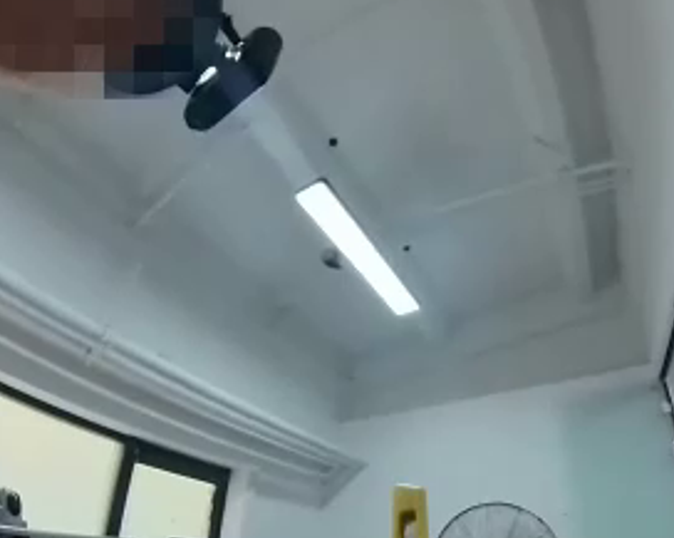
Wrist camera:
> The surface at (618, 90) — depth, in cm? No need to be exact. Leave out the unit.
176
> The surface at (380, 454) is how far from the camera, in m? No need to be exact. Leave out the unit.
3.26
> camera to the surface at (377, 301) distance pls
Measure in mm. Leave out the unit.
3570
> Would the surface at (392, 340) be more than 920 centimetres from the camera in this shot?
Nope
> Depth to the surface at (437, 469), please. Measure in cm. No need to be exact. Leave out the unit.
280
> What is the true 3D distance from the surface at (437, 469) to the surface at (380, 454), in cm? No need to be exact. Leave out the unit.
65
